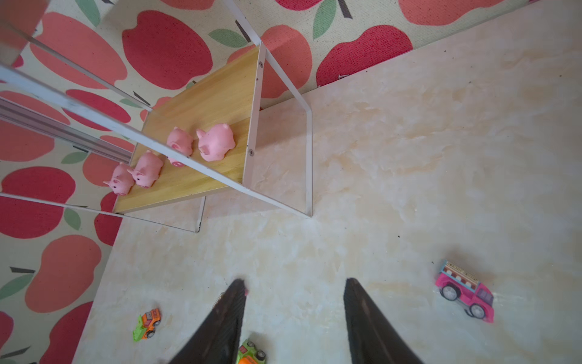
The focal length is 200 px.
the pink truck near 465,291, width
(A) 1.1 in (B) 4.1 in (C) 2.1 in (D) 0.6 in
A
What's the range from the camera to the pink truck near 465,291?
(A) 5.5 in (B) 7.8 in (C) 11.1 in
B
